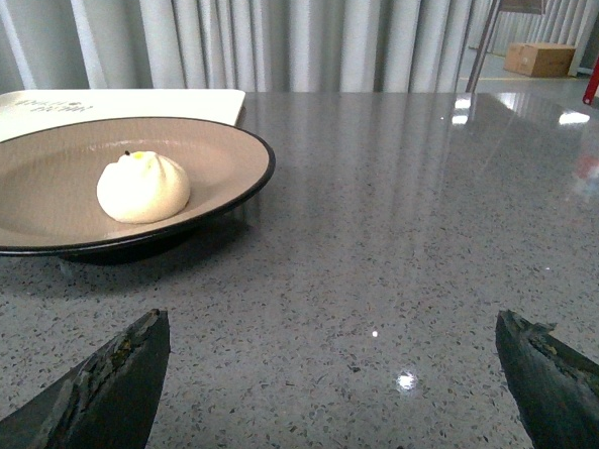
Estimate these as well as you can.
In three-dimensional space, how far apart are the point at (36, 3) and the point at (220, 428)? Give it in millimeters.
My estimate is 774 mm.

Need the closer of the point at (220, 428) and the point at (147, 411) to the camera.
Should be the point at (147, 411).

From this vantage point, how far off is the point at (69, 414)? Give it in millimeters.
It's roughly 63 mm from the lens.

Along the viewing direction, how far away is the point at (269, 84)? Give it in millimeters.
Depth: 717 mm.

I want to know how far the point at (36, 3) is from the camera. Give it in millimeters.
Its depth is about 650 mm.

